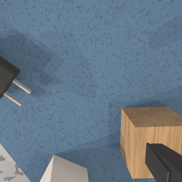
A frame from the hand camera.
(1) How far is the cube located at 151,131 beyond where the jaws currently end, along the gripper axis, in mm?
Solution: ~38 mm.
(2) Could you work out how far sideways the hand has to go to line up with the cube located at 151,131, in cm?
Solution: 6.6 cm right.
